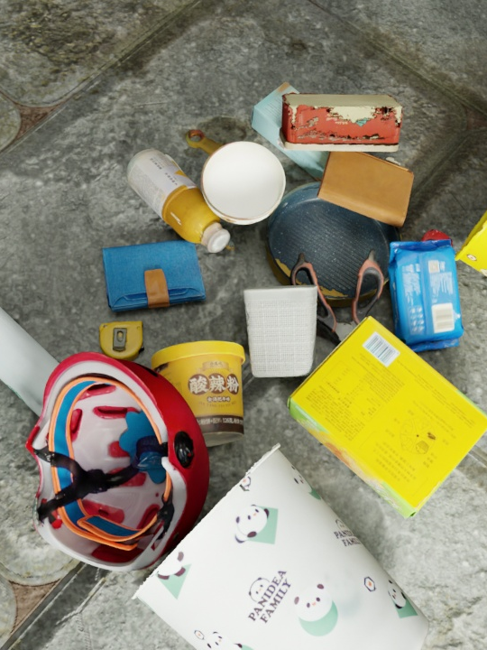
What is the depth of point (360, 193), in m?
1.190
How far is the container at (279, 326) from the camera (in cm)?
108.0
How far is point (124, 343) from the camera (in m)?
1.087
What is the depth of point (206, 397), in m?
0.983
